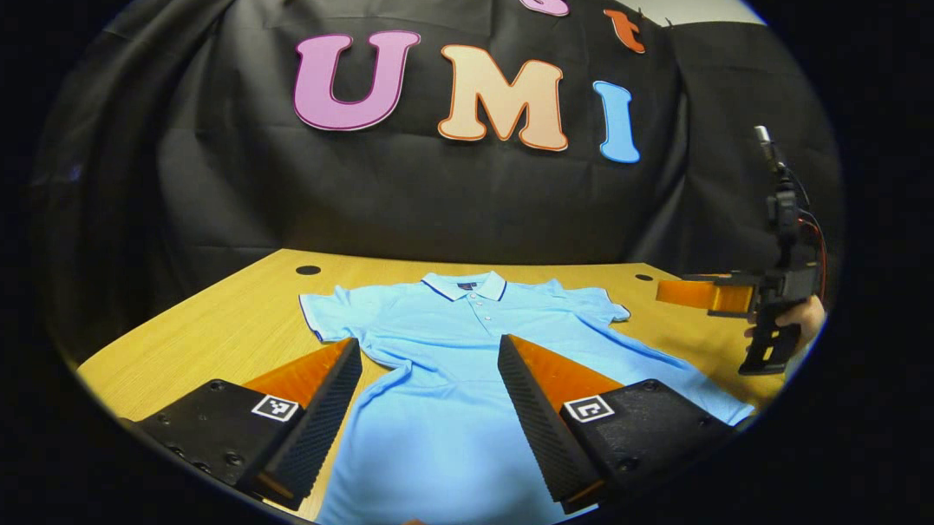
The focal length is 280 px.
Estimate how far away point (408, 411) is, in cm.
18.9
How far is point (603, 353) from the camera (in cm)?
25.7
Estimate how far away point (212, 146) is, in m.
0.528
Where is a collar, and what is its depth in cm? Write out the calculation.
Pixel: (490, 289)
Edges: (429, 286), (506, 286)
Apparent size = 506 - 429 = 77 px
Actual size ≈ 14.6 cm
Depth = focal length * actual size / apparent size = 280 * 14.6 / 77 = 53.1 cm
